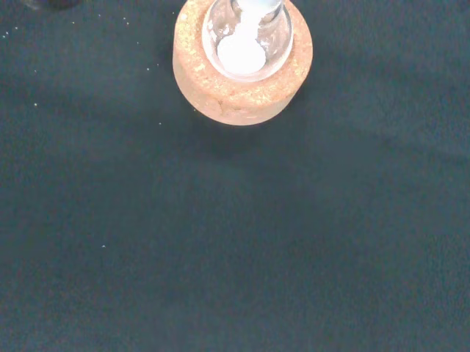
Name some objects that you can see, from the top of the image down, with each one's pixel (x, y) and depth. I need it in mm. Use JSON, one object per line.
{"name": "glass flask", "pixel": [244, 40], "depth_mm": 238}
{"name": "white powder", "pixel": [240, 53], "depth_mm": 242}

